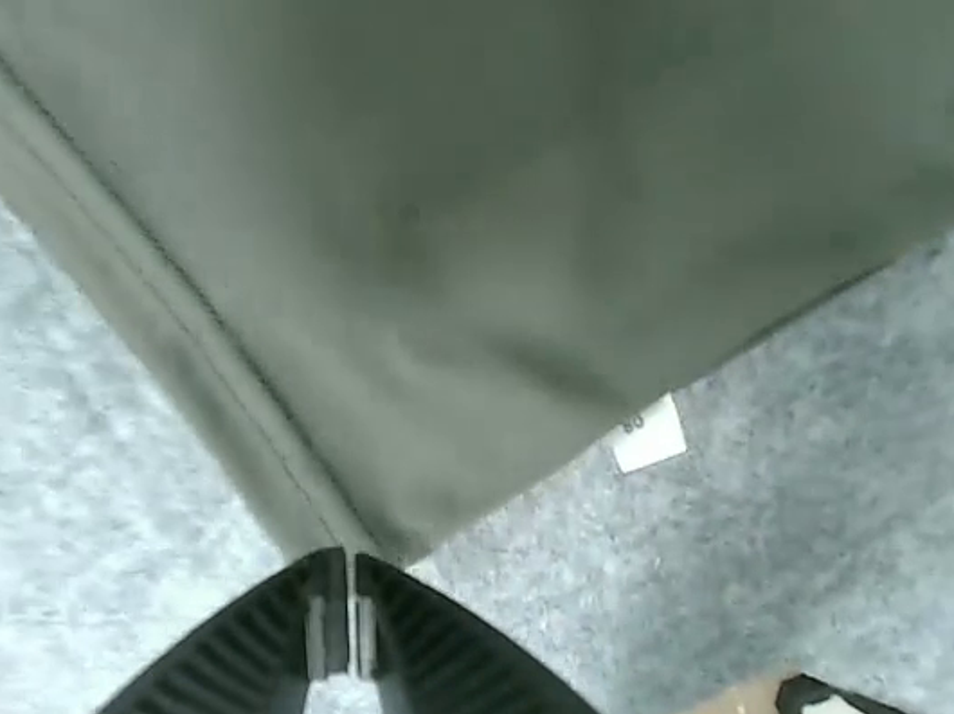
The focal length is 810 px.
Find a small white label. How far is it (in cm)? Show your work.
Location: (650, 432)
Opposite edges: (610, 448), (681, 422)
Apparent size = sqrt((681 - 610)**2 + (448 - 422)**2) = 76 px
Actual size ~ 1.7 cm
Depth = focal length * actual size / apparent size = 810 * 1.7 / 76 = 18.1 cm
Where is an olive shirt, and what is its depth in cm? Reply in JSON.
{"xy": [454, 234], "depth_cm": 16.1}
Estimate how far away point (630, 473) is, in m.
0.195
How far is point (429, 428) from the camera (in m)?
0.176
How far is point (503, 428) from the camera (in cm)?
17.8
